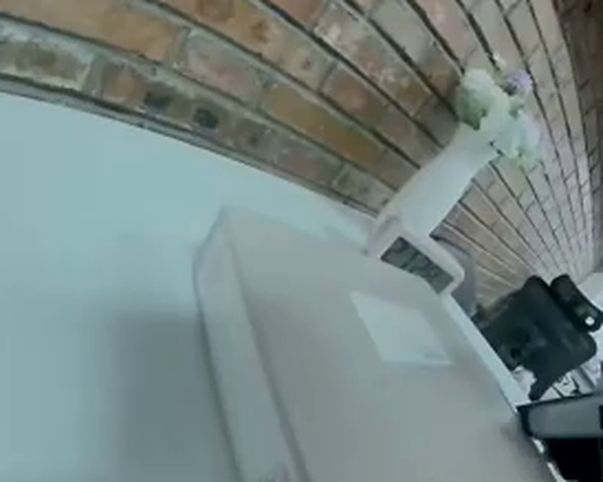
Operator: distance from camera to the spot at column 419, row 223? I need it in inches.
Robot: ~21.7 inches
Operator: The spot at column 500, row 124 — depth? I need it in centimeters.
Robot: ~43.9 centimeters
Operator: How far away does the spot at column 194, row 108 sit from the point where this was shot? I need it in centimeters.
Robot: ~41.5 centimeters
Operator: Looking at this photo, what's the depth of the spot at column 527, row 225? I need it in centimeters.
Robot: ~105.2 centimeters
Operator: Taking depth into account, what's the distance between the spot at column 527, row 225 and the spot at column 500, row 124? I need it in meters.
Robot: ~0.809 meters
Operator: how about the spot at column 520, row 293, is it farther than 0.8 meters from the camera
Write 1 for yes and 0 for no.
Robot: 1
